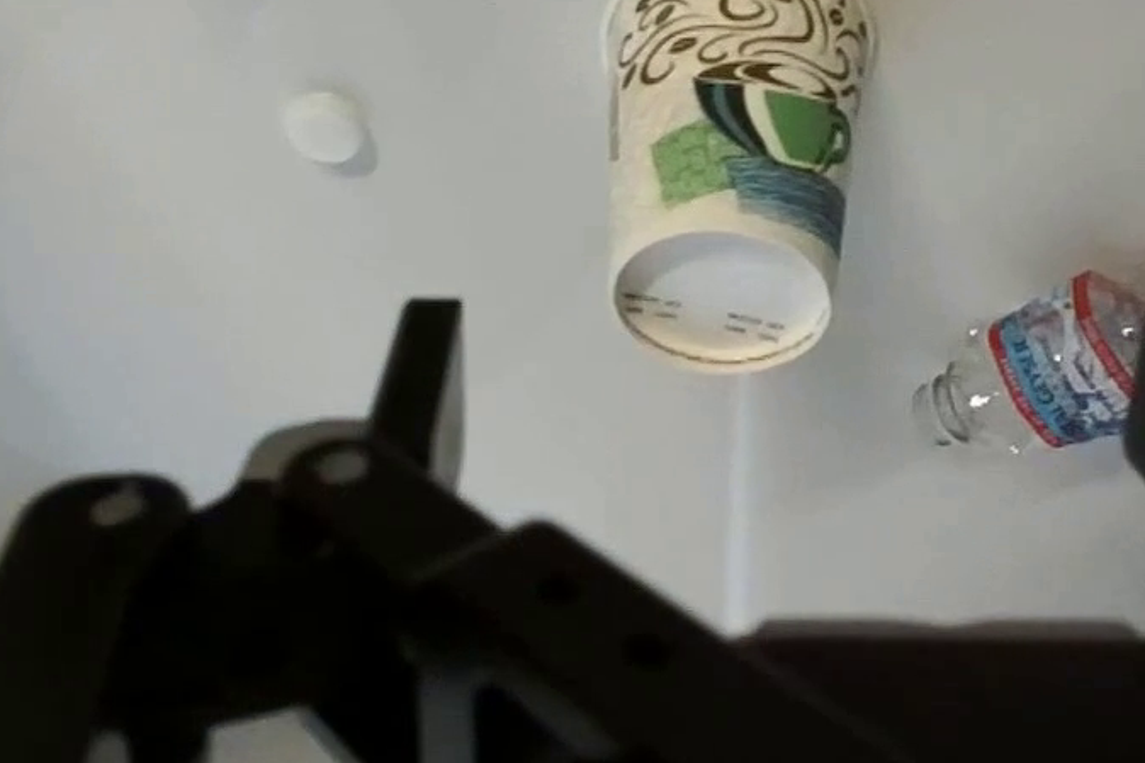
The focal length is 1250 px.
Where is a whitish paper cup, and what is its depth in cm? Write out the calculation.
Location: (734, 22)
Endpoints: (610, 152), (850, 152)
Apparent size = 850 - 610 = 240 px
True size ≈ 6.7 cm
Distance = focal length * true size / apparent size = 1250 * 6.7 / 240 = 34.9 cm
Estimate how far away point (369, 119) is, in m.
0.456
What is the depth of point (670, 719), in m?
0.078
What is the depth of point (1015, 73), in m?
0.406
